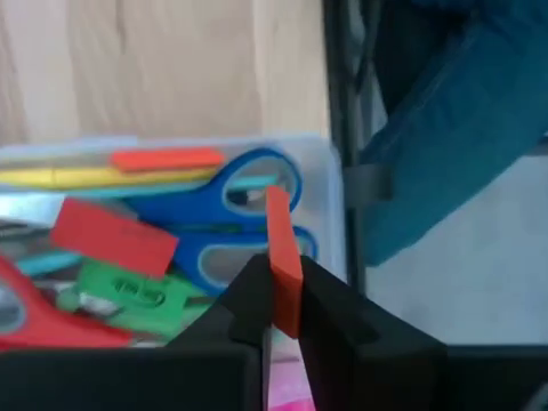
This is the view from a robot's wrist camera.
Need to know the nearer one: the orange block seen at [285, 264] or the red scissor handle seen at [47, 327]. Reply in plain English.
The orange block is closer.
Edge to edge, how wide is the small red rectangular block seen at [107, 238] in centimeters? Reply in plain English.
I'd say 2.1 centimetres.
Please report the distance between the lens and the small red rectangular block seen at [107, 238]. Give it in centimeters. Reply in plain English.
Around 15.5 centimetres.
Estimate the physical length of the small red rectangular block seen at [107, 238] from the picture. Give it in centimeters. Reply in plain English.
My estimate is 5.0 centimetres.
